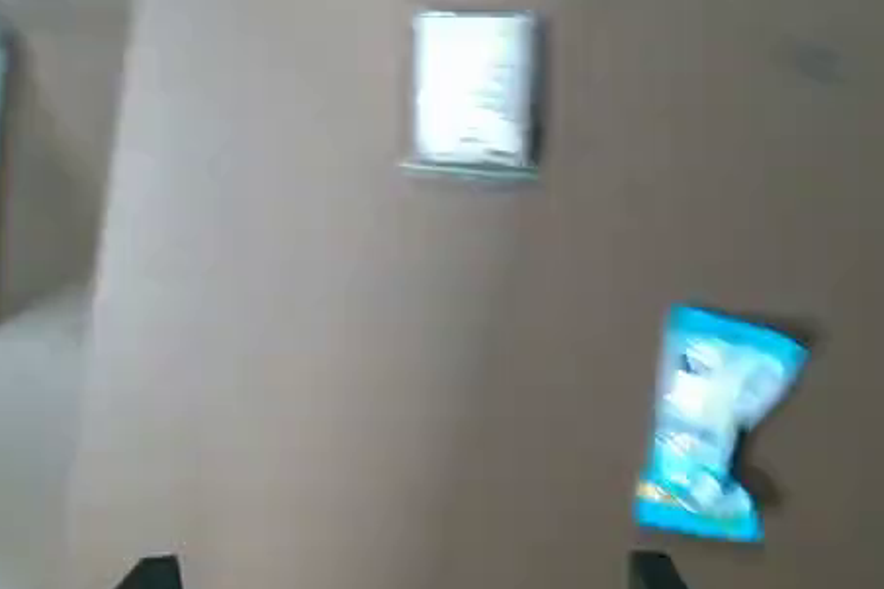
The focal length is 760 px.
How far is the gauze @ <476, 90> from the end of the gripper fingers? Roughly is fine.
41 cm.

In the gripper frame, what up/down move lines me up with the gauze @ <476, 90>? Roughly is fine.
15 cm up.

